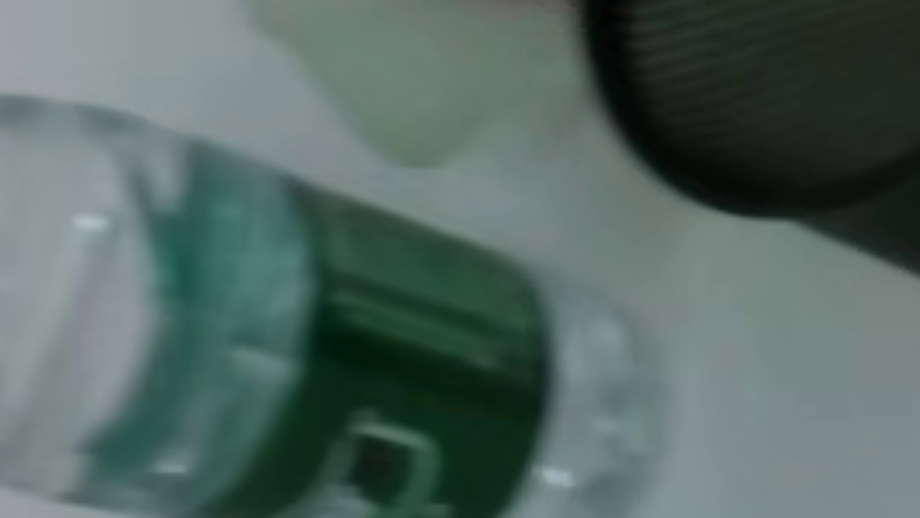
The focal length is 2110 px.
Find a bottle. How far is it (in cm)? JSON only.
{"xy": [89, 306], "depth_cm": 30.3}
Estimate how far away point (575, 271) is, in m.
0.412
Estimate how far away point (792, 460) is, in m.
0.361
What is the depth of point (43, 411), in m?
0.305
